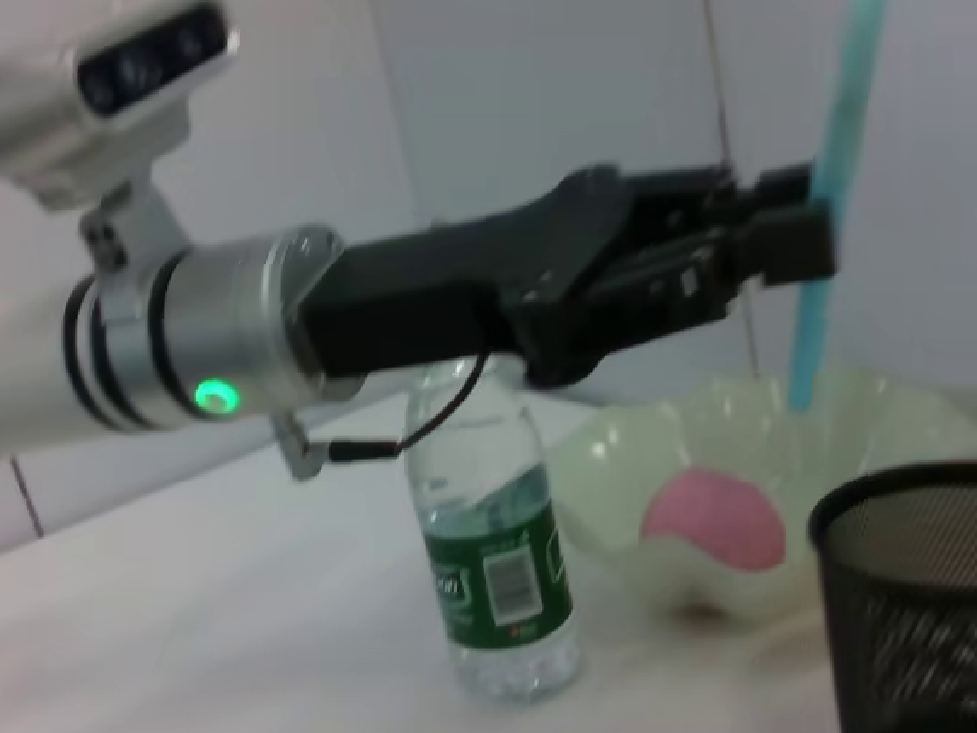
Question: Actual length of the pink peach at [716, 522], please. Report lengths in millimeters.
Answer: Approx. 60 millimeters.

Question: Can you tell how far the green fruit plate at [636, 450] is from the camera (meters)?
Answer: Approx. 0.60 meters.

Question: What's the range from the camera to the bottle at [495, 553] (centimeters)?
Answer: Approx. 44 centimeters.

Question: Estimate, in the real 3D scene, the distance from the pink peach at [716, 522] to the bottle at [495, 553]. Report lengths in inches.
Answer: Approx. 4 inches.

